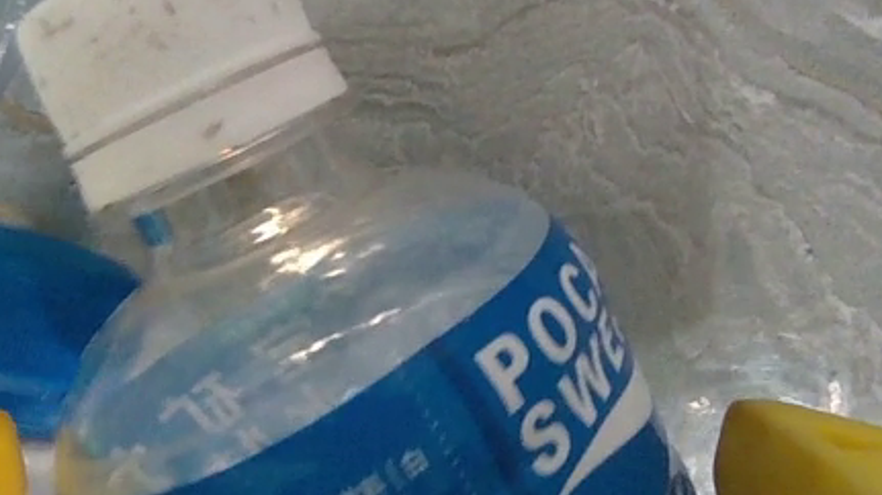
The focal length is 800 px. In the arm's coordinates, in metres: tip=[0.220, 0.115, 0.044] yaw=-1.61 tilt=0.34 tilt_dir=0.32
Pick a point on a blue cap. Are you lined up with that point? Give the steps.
Blue cap: at (7, 305)
Going straight down, the gripper lands at: (371, 446)
Error right in the picture ~ -0.052 m
Error up in the picture ~ 0.011 m
Picture right, in the arm's axes = (cos(yaw), sin(yaw)) = (cos(-1.61), sin(-1.61)) = (-0.039, -0.999)
Picture up, in the arm's axes = (-sin(yaw), cos(yaw)) = (0.999, -0.039)
Move = error right * picture right + error up * picture up = -0.052 * (-0.039, -0.999) + 0.011 * (0.999, -0.039) = (0.013, 0.052) m
Goal = tip + move = (0.220, 0.115) + (0.013, 0.052) = (0.233, 0.167) m
Length of the move = sqrt(0.013**2 + 0.052**2) = 0.054 m
Lined up (within 0.02 m)? 0.054 >= 0.02, so no
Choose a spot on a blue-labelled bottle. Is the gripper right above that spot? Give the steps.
Blue-labelled bottle: at (363, 418)
Going straight down, the gripper lands at: (371, 446)
Error right in the picture ~ 0.002 m
Error up in the picture ~ 0.014 m
Picture right, in the arm's axes = (cos(yaw), sin(yaw)) = (cos(-1.61), sin(-1.61)) = (-0.039, -0.999)
Picture up, in the arm's axes = (-sin(yaw), cos(yaw)) = (0.999, -0.039)
Move = error right * picture right + error up * picture up = 0.002 * (-0.039, -0.999) + 0.014 * (0.999, -0.039) = (0.014, -0.003) m
Goal = tip + move = (0.220, 0.115) + (0.014, -0.003) = (0.234, 0.112) m
Length of the move = sqrt(0.014**2 + (-0.003)**2) = 0.014 m
Lined up (within 0.02 m)? 0.014 < 0.02, so yes
